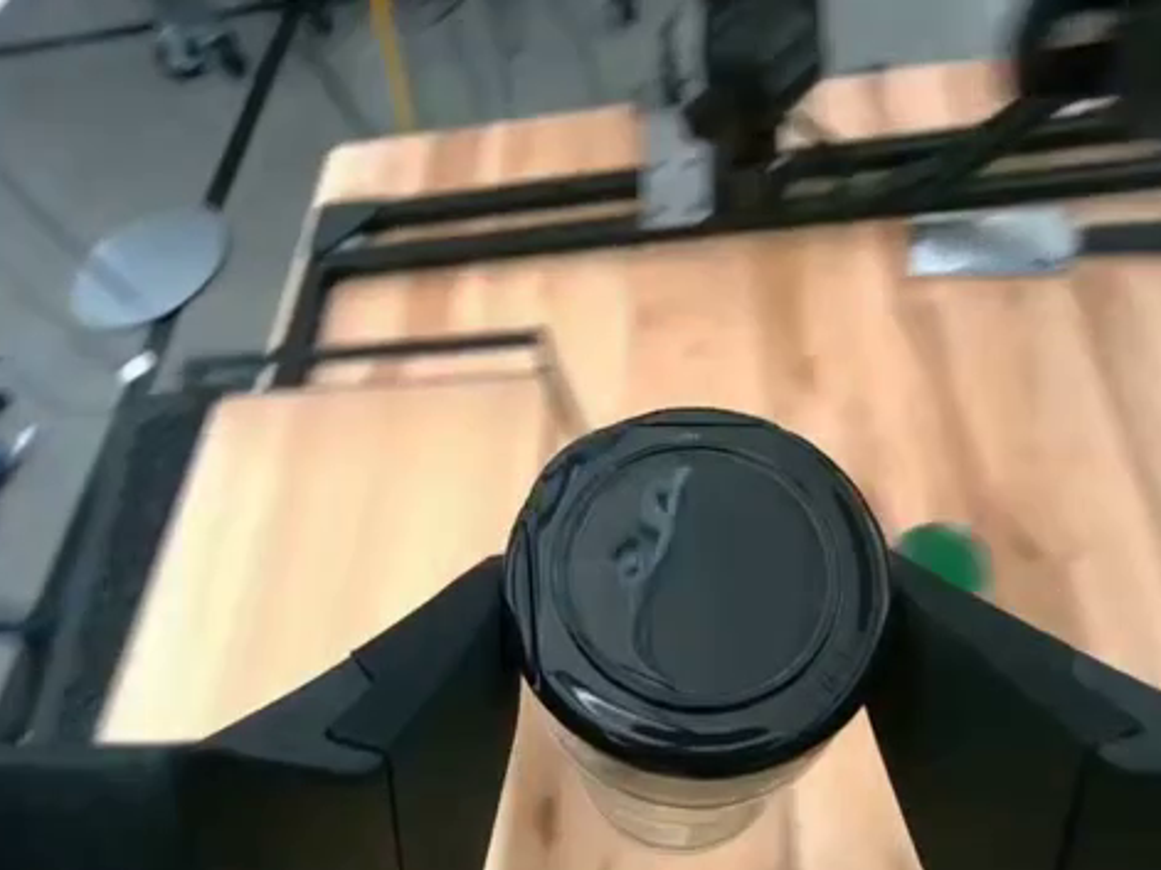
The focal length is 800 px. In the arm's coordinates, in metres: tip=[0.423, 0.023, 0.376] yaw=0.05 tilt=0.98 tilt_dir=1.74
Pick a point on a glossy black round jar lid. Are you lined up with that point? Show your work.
Glossy black round jar lid: at (696, 585)
Spot straight below the gripper: (696, 590)
Gap right in the picture ≈ 0.002 m
Gap up in the picture ≈ -0.010 m
Picture right, in the arm's axes = (cos(yaw), sin(yaw)) = (cos(0.05), sin(0.05)) = (0.999, 0.050)
Picture up, in the arm's axes = (-sin(yaw), cos(yaw)) = (-0.050, 0.999)
Move = gap right × picture right + gap up × picture up = 0.002 × (0.999, 0.050) + (-0.010) × (-0.050, 0.999) = (0.002, -0.010) m
Target = tip + move = (0.423, 0.023) + (0.002, -0.010) = (0.425, 0.013) m
Distance to move = √(0.002² + (-0.010)²) = 0.010 m
Lined up (within 0.02 m)? 0.010 < 0.02, so yes
